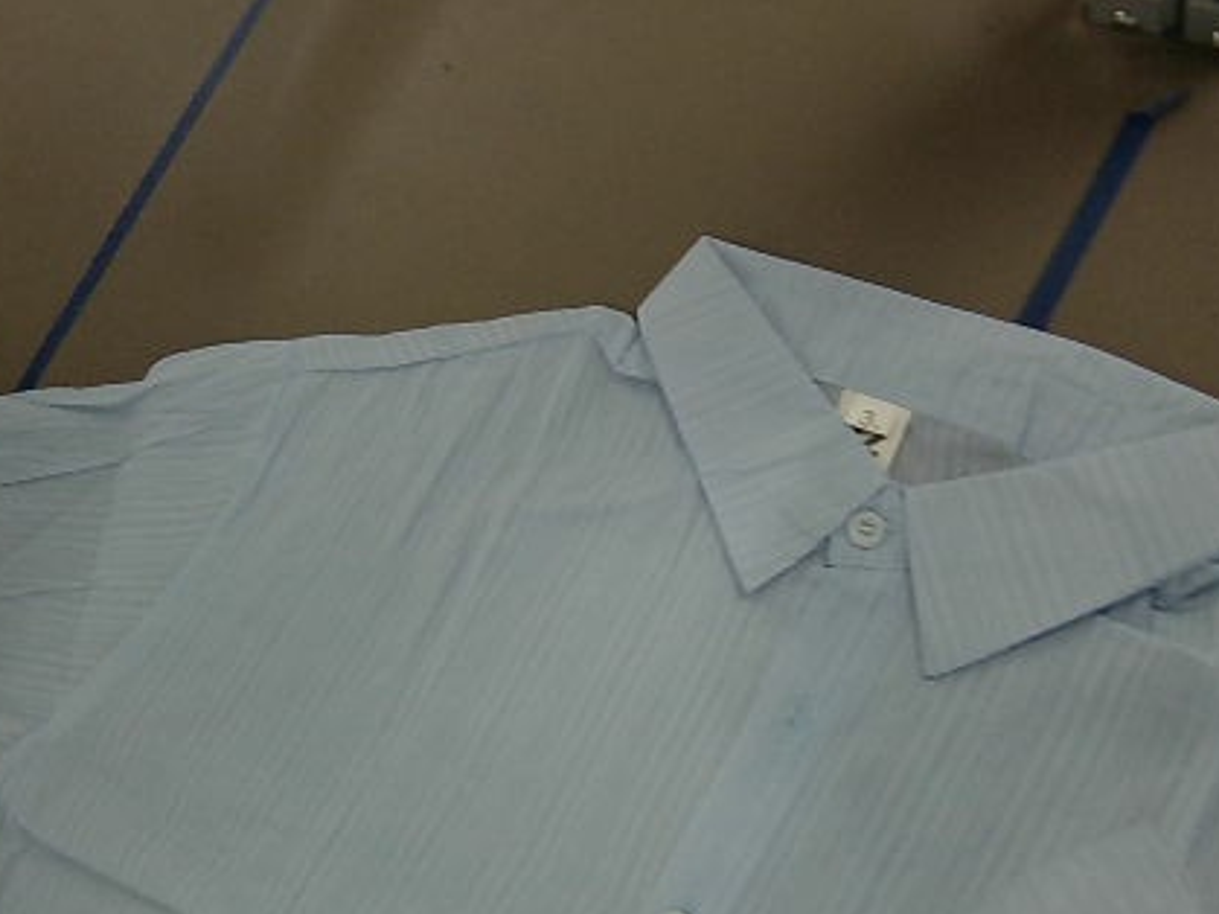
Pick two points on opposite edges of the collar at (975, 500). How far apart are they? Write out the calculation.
Real size ≈ 17.9 cm
Endpoints: (672, 414), (1198, 564)
Size in the image = √((1198 - 672)² + (564 - 414)²) = 547 px
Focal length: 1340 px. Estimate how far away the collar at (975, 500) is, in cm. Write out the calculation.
Depth = focal length · real size / size in the image = 1340 · 17.9 / 547 = 43.9 cm
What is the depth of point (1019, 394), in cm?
44.9
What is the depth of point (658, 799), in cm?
45.4
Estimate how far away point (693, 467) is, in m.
0.488
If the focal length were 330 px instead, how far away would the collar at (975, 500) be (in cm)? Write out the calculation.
Depth = focal length · real size / size in the image = 330 · 17.9 / 547 = 10.8 cm
